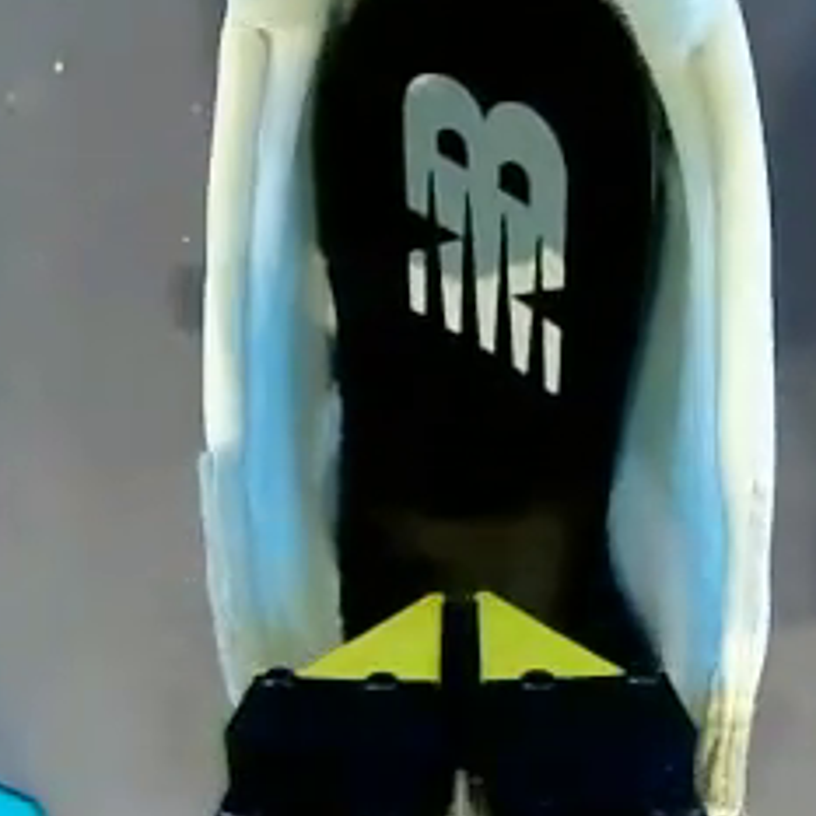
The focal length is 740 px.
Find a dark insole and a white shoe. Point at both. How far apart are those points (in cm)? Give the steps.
Dark insole: at (488, 138), depth ≈ 12.3 cm
White shoe: at (488, 218), depth ≈ 12.9 cm
Offset across the image ≈ 1.3 cm
Depth offset = 12.9 - 12.3 = 0.6 cm
Distance = sqrt(offset across the image^2 + depth offset^2) = sqrt(1.3^2 + 0.6^2) = 1.4 cm
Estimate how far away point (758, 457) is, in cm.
8.7
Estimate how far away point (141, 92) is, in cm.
17.0
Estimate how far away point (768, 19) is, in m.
0.153
